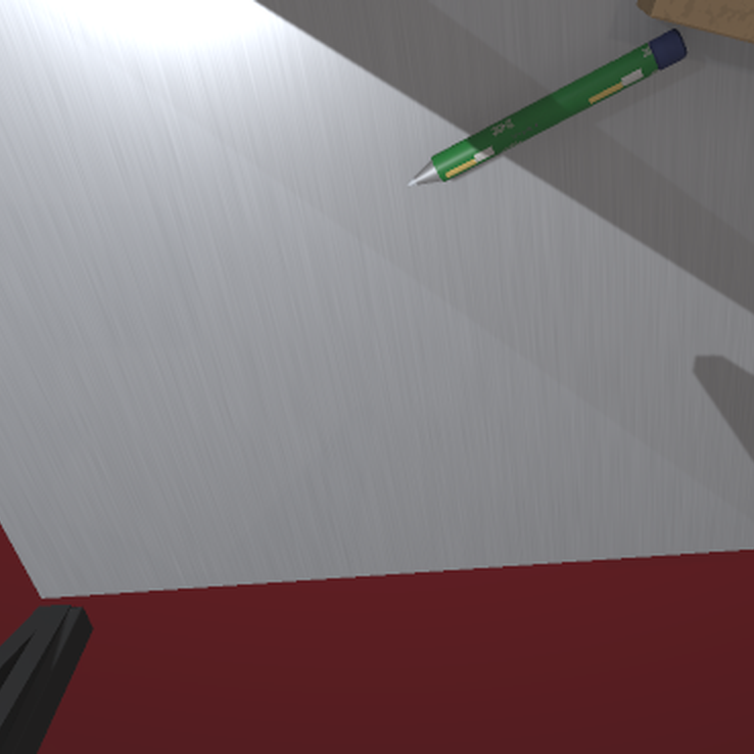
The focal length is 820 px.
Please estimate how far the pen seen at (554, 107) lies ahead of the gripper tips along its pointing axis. 21.3 centimeters
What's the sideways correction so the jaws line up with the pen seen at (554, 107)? right: 3.5 centimeters
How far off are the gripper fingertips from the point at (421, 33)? 22.6 centimeters
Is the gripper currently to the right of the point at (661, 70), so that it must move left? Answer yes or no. no
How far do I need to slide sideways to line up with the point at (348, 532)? left: 5.1 centimeters
